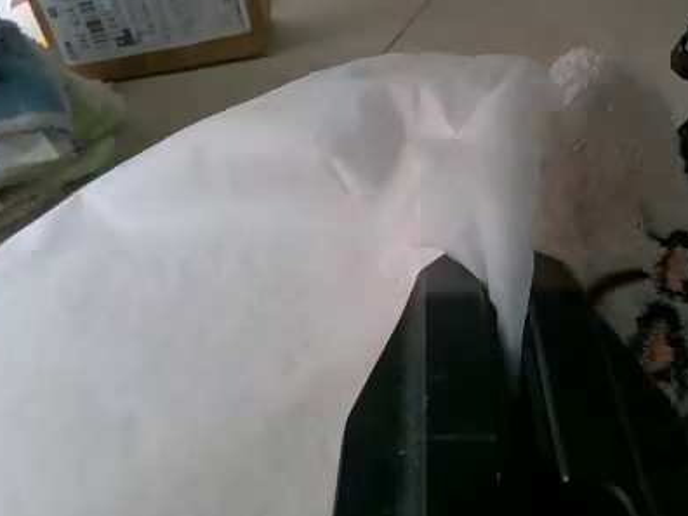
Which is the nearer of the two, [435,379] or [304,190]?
[435,379]

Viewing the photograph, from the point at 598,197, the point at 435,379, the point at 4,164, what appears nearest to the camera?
the point at 435,379

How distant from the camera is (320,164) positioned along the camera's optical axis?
0.436 feet

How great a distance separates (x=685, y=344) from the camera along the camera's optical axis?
9.8 cm

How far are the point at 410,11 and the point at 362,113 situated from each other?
15.15 inches

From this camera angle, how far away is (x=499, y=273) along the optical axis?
76 mm

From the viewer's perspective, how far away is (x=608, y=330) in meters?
0.070

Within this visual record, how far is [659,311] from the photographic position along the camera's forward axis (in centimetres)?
9.9

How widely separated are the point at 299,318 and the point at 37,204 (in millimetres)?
287

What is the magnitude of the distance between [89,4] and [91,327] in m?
0.379

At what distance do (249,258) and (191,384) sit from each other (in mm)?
27

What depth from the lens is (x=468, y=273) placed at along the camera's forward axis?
3.15 inches

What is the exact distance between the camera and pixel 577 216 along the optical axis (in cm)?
9.7

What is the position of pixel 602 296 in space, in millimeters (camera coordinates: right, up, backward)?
(38, -6, -97)

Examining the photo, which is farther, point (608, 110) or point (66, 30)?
point (66, 30)

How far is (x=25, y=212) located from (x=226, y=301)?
275 millimetres

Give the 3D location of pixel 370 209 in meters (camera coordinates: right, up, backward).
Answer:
(0.005, 0.009, -0.123)

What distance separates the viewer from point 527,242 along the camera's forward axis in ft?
0.259

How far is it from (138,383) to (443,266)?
0.057m

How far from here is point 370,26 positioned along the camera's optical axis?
0.477 metres

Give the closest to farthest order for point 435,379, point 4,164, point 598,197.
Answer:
point 435,379
point 598,197
point 4,164

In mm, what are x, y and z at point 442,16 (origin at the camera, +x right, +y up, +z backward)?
(68, 169, -466)

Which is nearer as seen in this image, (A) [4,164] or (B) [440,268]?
(B) [440,268]
